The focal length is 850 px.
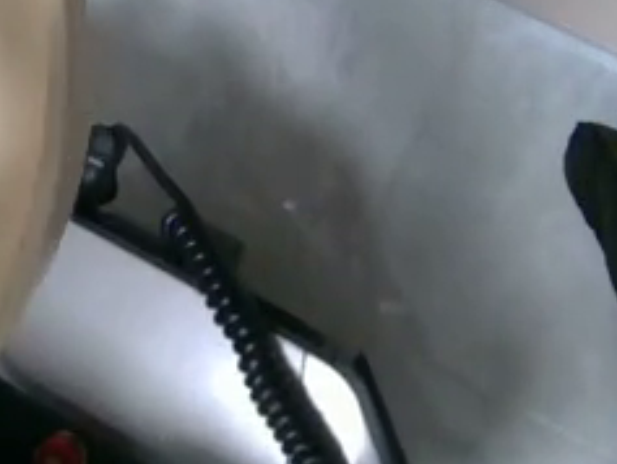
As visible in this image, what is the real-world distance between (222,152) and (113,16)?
0.15 m

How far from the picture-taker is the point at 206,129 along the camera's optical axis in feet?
2.27

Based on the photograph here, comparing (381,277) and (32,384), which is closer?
(32,384)

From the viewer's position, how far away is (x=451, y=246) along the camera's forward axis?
0.69m

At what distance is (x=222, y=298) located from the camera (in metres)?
0.44

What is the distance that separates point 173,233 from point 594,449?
0.40 meters

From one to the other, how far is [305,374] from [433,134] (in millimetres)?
288

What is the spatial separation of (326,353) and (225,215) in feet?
0.84

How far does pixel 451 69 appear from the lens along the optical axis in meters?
0.67

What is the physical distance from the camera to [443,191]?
2.243ft

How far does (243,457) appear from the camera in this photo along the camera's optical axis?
459mm

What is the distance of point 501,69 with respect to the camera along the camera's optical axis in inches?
26.47

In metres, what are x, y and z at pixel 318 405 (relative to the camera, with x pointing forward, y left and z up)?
(0.455, -0.004, -0.089)

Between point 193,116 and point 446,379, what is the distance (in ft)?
0.94

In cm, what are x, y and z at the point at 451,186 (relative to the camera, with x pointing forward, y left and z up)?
(68.3, -10.8, 3.7)

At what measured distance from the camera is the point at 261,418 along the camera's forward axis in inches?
17.82

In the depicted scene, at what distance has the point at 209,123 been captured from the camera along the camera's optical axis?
691 mm

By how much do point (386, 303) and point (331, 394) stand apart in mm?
245

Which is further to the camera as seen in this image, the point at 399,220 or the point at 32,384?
the point at 399,220

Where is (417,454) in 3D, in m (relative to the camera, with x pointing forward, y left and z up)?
(0.703, -0.083, -0.173)
